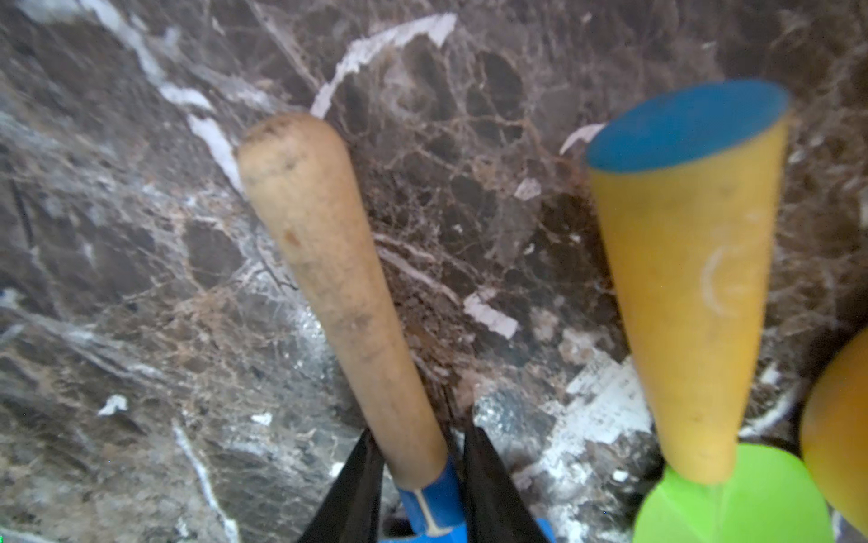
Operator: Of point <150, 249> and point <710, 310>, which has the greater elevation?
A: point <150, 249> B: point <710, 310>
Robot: B
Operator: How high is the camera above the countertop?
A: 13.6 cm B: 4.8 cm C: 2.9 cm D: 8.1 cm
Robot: D
